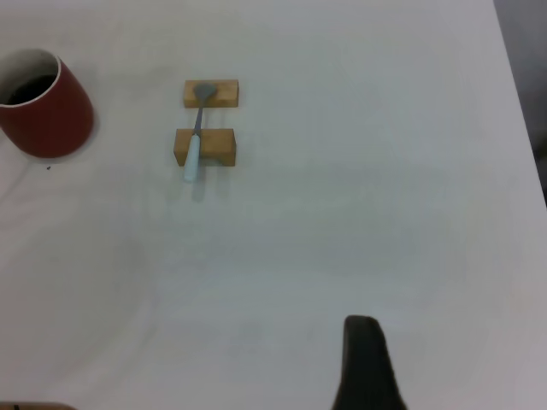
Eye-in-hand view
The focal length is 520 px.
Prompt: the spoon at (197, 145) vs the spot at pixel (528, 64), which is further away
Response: spot at pixel (528, 64)

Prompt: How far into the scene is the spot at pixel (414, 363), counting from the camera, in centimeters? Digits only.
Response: 44.8

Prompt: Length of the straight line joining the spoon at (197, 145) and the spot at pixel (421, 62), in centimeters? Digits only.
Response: 28.2

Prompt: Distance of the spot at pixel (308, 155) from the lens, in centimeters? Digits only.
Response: 55.4

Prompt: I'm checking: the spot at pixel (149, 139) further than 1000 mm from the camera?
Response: No

